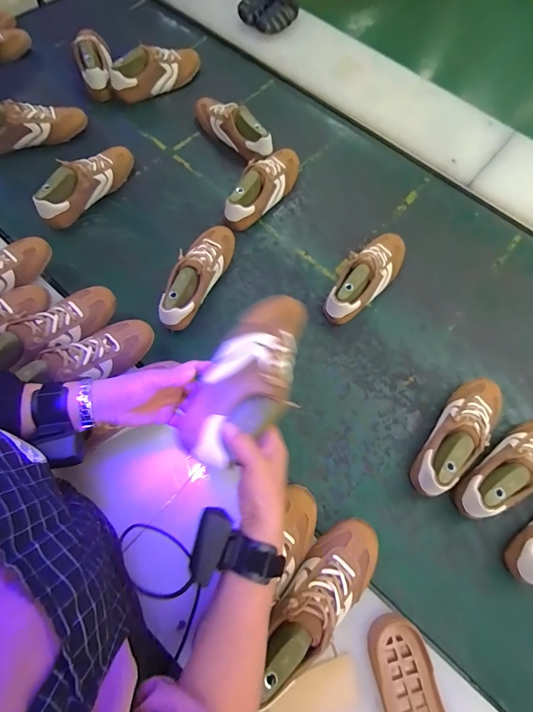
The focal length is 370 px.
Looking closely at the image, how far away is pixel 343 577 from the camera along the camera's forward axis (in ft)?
1.657

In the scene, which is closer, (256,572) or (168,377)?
(256,572)

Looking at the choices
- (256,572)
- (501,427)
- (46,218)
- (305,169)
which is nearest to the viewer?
(256,572)

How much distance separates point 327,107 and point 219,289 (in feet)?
2.164

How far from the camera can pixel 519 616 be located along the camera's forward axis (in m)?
0.597

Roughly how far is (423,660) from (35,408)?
23.65 inches

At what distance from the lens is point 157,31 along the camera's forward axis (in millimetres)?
1186

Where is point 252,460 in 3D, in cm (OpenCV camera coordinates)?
(-1.5, 11.3, 39.7)

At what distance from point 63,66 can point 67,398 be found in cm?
115.0

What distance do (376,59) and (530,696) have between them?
1.402 metres

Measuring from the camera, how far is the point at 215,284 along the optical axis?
79.3 cm

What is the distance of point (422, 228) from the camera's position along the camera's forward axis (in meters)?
0.877

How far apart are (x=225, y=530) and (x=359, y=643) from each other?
33.3 centimetres

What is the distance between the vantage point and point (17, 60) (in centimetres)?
109.8

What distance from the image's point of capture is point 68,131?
3.034 feet

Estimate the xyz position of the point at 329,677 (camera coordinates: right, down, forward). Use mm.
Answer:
(85, 434, 495)

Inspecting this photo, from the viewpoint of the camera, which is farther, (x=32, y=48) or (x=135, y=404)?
(x=32, y=48)

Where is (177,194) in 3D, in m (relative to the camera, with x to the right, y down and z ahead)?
(-0.220, -0.399, 0.906)

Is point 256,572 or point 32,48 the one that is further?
point 32,48

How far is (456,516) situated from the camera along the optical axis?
2.169 ft

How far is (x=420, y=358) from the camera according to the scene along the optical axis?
759 mm

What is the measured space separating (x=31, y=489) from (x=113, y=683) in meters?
0.151

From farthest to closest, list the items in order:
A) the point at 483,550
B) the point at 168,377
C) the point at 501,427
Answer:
1. the point at 501,427
2. the point at 483,550
3. the point at 168,377
